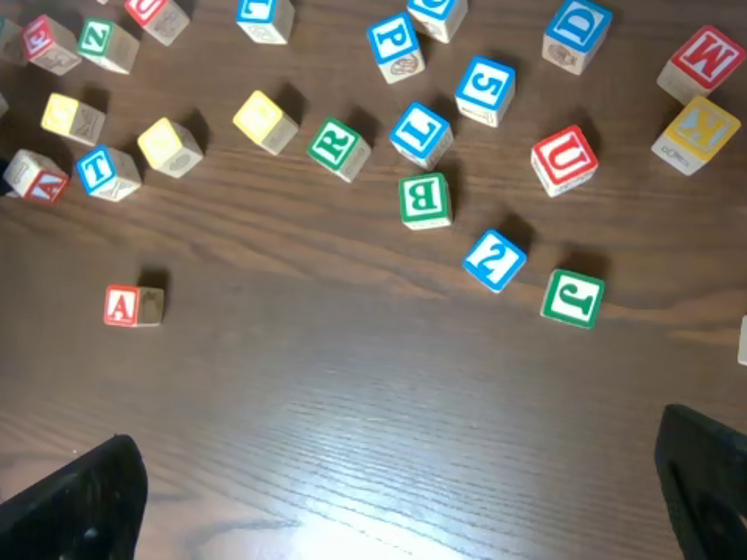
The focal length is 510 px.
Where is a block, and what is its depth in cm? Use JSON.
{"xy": [704, 63], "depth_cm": 29.3}
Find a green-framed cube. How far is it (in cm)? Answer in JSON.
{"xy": [576, 290], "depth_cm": 30.2}
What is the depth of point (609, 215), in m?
0.329
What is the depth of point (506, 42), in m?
0.353
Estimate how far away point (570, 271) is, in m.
0.331
